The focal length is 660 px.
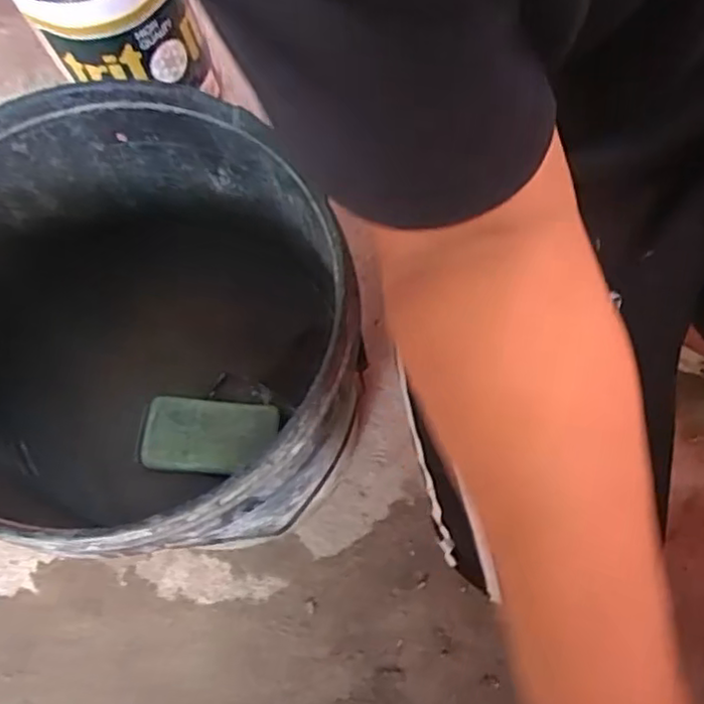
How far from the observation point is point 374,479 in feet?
2.299

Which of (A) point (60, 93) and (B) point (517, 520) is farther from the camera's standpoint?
(A) point (60, 93)

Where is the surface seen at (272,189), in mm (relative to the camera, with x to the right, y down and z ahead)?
(-56, -116, 521)

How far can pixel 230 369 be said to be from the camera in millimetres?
580

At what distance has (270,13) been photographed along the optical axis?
225 millimetres

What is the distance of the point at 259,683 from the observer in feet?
2.093

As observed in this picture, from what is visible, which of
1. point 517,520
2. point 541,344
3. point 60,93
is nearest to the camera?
point 517,520

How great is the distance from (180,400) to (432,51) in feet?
1.306

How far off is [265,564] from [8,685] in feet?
0.895

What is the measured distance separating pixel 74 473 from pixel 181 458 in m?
0.079

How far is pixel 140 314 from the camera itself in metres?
0.572

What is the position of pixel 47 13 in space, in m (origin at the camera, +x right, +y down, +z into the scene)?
(-0.271, -0.301, 0.691)

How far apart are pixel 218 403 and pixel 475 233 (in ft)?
1.149

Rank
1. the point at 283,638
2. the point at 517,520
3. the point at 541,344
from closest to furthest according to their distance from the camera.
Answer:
the point at 517,520 → the point at 541,344 → the point at 283,638

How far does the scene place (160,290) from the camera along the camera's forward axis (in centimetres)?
58.2

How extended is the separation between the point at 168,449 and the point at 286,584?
0.211 meters

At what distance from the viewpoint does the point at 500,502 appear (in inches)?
8.89

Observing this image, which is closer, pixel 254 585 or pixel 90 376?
pixel 90 376

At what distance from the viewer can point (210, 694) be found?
637 mm

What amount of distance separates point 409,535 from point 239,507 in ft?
1.003

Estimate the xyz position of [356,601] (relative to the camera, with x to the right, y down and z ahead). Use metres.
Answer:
(0.004, 0.256, 0.656)

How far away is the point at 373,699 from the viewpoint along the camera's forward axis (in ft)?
2.018
